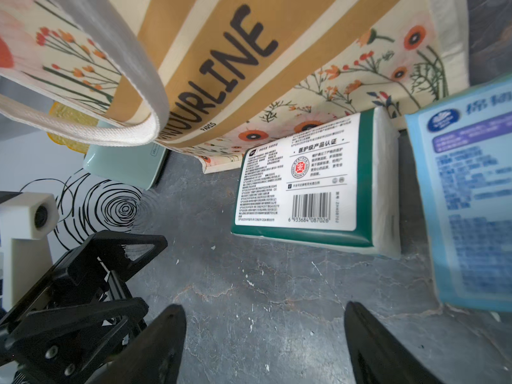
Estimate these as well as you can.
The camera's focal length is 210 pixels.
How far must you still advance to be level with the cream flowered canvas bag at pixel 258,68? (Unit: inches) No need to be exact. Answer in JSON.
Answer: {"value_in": 4}
